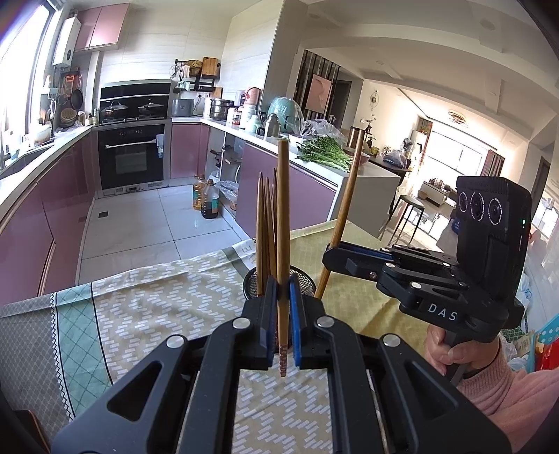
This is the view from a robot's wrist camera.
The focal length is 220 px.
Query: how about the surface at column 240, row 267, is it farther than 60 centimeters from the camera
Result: No
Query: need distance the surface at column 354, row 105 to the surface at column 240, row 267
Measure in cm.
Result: 470
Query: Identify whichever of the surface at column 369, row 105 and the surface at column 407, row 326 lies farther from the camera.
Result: surface at column 369, row 105
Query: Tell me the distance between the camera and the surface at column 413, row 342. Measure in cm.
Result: 28
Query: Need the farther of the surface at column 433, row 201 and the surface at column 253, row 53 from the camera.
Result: surface at column 433, row 201
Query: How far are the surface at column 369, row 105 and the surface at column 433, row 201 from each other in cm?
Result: 261
